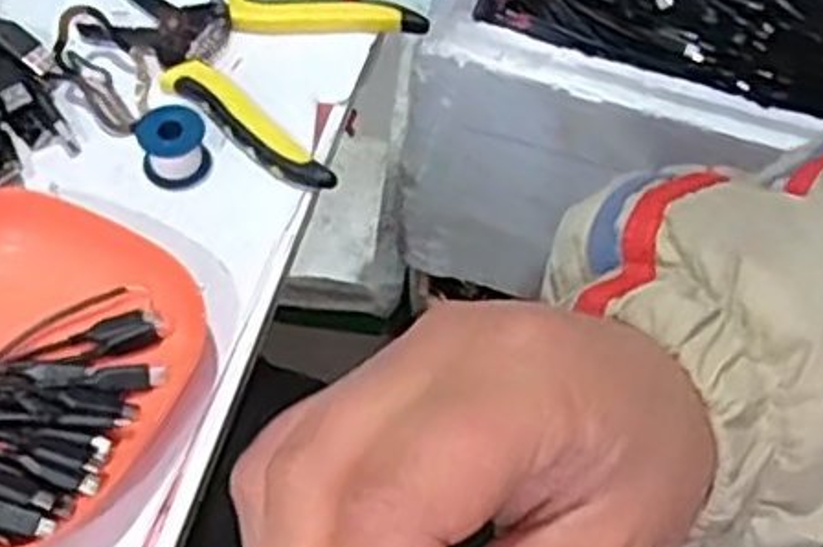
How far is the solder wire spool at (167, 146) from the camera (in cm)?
48.6
